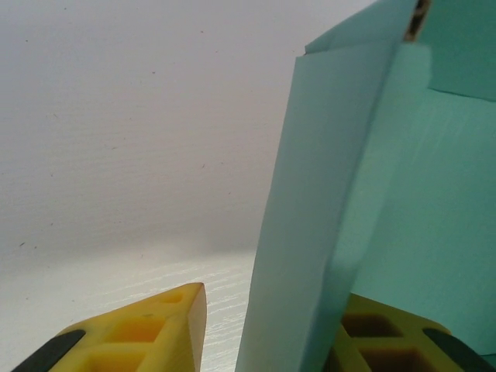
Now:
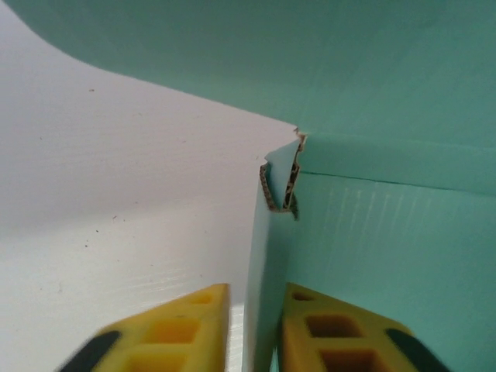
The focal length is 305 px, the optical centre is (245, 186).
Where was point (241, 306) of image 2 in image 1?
hidden
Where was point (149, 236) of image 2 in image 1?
[72, 268]
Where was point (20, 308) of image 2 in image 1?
out of view
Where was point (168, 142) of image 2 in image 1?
[95, 151]
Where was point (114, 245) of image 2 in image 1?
[24, 281]
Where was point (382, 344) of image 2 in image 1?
on the gripper
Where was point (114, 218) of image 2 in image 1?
[24, 247]
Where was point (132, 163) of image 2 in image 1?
[48, 178]
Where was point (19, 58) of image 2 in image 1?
out of view
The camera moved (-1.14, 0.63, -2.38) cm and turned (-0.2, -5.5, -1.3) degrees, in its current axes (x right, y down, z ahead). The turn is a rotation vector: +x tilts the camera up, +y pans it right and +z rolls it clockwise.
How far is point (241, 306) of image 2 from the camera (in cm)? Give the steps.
Match in image 1: hidden, so can't triangulate
Estimated depth ≈ 16.5 cm
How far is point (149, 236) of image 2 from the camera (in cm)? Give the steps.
Match in image 1: (72, 268)
Lens distortion: small
Without the rotation = (72, 268) rotated by (0.2, 5.5, 1.3) degrees = (107, 260)
Shift in x = 107 - 149 = -42 px
Pixels from centre = 107 - 245 = -138 px
Depth = (focal length * move right - pixels from centre * move ahead) / shift = (305 * (-1.14) - (-138) * (-2.38)) / (-42) = (-347.7 - 328.44) / (-42) = -676.14 / (-42) = 16.1 cm
